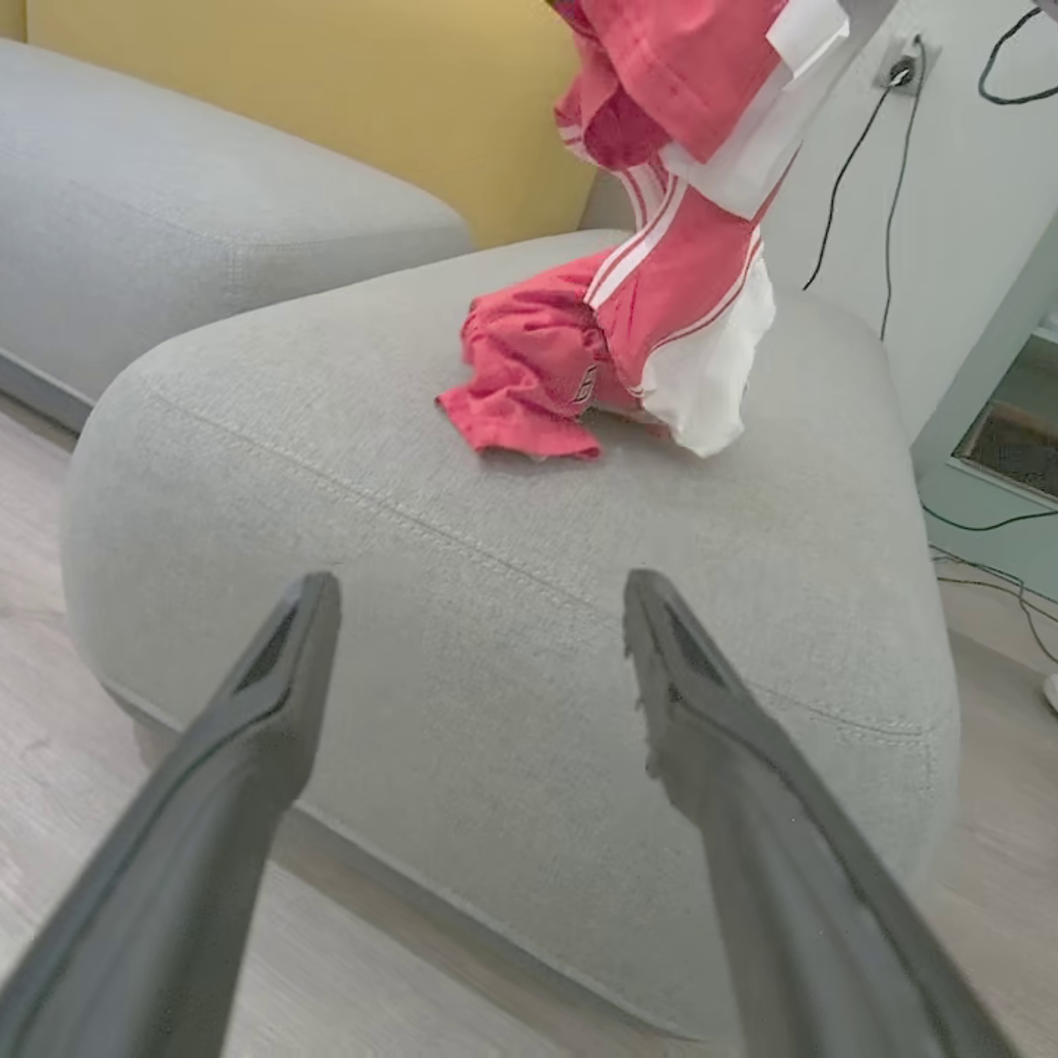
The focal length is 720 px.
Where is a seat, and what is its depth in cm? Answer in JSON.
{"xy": [445, 559], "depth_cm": 36.3}
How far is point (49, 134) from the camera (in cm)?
76.4
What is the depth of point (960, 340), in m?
1.338
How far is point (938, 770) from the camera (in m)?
0.342
